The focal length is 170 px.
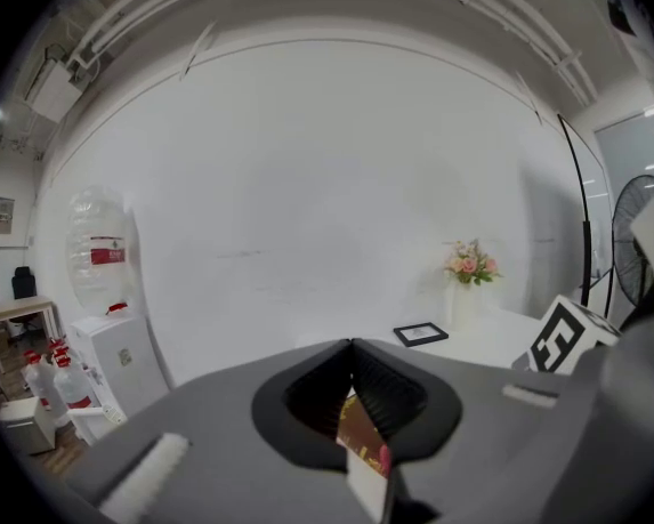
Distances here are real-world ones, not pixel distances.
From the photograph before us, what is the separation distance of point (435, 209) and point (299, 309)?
581mm

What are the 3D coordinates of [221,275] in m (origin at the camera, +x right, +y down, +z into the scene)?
(-0.353, 0.047, 0.535)

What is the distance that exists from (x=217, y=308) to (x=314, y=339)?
349 millimetres

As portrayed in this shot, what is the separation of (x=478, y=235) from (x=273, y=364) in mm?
788

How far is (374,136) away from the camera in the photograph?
501mm

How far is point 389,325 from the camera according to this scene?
549 millimetres

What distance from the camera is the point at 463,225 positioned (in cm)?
52.5

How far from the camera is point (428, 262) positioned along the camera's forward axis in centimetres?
53.6

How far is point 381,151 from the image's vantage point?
50.5 centimetres

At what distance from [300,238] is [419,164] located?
0.490m

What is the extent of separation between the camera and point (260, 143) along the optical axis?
0.510 m

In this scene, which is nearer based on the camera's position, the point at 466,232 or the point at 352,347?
the point at 352,347

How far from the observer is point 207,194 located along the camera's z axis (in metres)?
0.523

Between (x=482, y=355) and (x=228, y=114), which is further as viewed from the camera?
(x=228, y=114)

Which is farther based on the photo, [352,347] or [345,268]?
[345,268]

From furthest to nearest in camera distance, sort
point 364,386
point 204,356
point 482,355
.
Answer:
1. point 204,356
2. point 482,355
3. point 364,386

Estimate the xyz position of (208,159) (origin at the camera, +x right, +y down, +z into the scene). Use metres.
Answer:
(-0.447, -0.374, 0.515)

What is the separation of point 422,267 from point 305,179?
0.493m

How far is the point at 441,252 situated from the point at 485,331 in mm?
335

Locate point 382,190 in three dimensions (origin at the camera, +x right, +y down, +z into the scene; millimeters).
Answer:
(181, -237, 516)

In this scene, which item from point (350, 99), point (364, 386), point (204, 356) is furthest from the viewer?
point (204, 356)

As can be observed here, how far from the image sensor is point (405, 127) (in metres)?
0.497

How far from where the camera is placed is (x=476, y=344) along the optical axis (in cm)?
39.3
